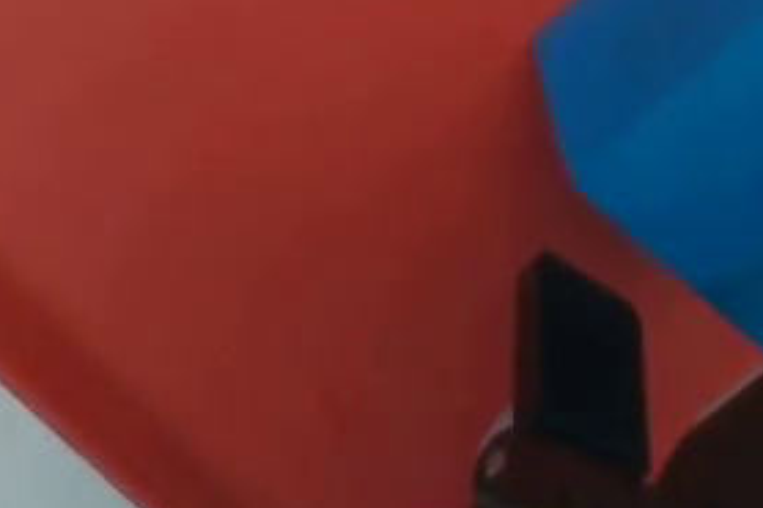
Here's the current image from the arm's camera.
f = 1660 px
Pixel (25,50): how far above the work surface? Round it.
Its height is 0 centimetres.
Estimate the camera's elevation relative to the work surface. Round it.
It's 25 centimetres up.
